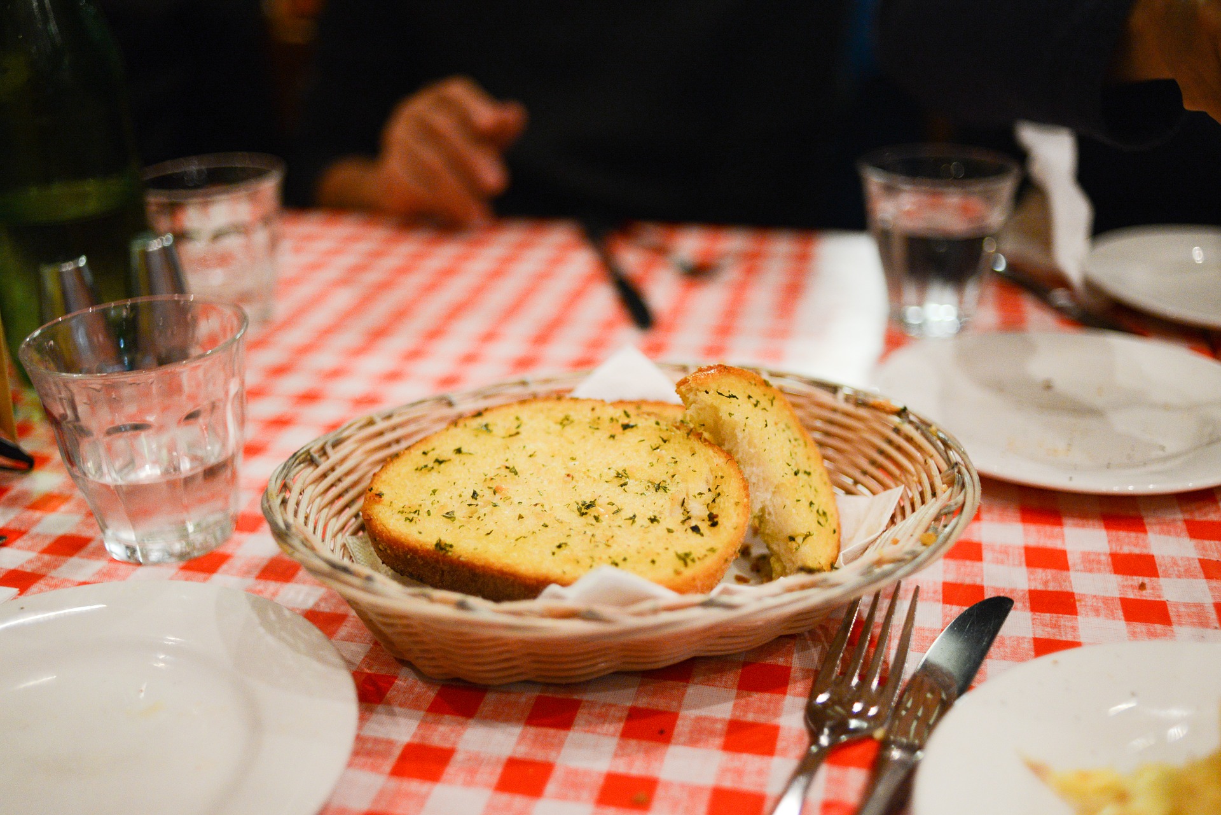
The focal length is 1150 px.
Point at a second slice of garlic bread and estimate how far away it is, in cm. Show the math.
Pixel: (769, 463)
Edges: (711, 366), (828, 569)
Size in the image = √((828 − 711)² + (569 − 366)²) = 234 px
True size ≈ 8.2 cm
Depth = focal length × true size / size in the image = 1150 × 8.2 / 234 = 40.3 cm
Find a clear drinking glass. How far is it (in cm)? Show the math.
Pixel: (149, 418)
Edges: (122, 301), (181, 560)
Size in the image = √((181 − 122)² + (560 − 301)²) = 266 px
True size ≈ 10.0 cm
Depth = focal length × true size / size in the image = 1150 × 10.0 / 266 = 43.2 cm
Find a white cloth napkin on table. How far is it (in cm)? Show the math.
Pixel: (1060, 195)
Edges: (1041, 125), (1083, 284)
Size in the image = √((1083 − 1041)² + (284 − 125)²) = 164 px
True size ≈ 9.5 cm
Depth = focal length × true size / size in the image = 1150 × 9.5 / 164 = 66.6 cm
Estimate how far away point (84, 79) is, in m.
0.522
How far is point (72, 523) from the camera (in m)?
0.461
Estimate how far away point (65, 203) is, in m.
0.519
